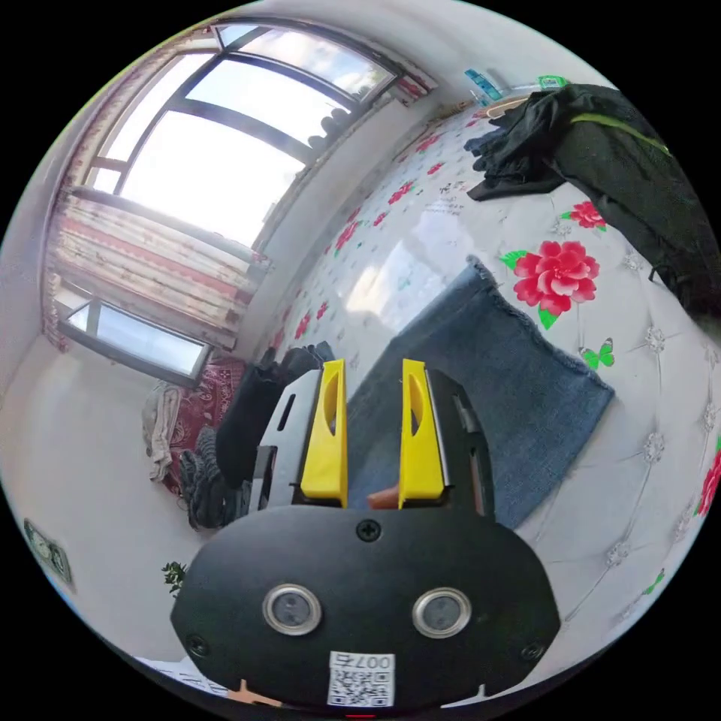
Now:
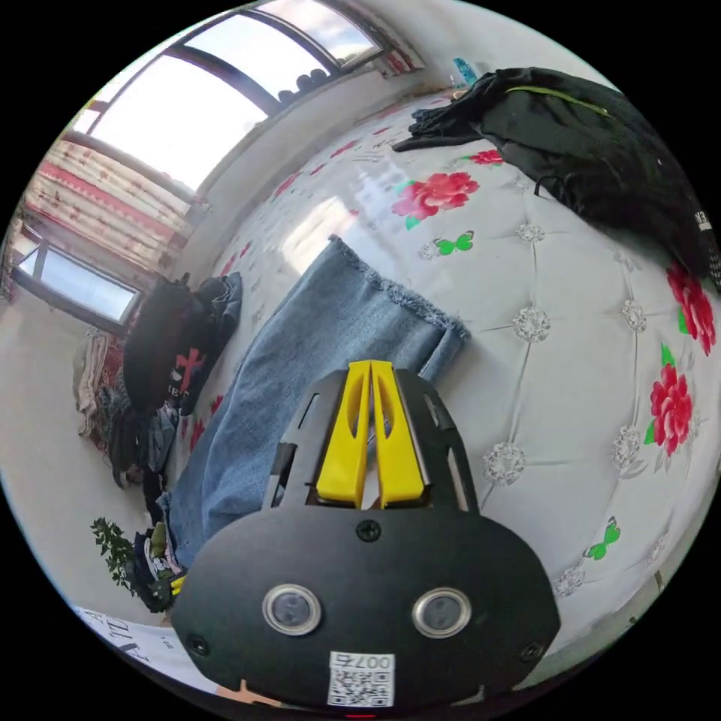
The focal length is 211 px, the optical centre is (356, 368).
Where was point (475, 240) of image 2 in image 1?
[615, 353]
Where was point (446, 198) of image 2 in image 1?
[573, 284]
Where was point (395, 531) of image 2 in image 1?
on the gripper
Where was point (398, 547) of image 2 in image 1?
on the gripper
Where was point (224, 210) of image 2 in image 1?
[286, 265]
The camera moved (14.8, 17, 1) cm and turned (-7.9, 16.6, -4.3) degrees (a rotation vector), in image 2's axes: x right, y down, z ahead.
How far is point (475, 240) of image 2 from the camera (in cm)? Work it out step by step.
In image 1: (615, 353)
Lens distortion: too large to triangulate
Depth ≈ 26.0 cm
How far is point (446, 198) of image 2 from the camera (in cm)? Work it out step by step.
In image 1: (573, 284)
Lens distortion: too large to triangulate
Depth ≈ 31.6 cm
